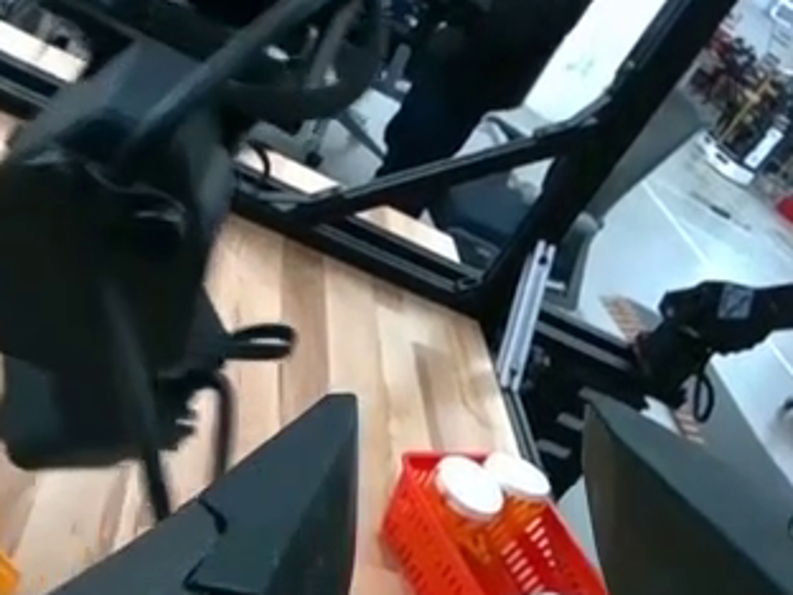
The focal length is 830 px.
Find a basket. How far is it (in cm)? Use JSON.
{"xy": [545, 563], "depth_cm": 54.4}
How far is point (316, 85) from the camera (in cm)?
23.8
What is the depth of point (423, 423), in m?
0.668
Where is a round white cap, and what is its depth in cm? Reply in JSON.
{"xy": [466, 484], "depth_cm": 50.5}
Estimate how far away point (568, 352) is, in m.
0.918
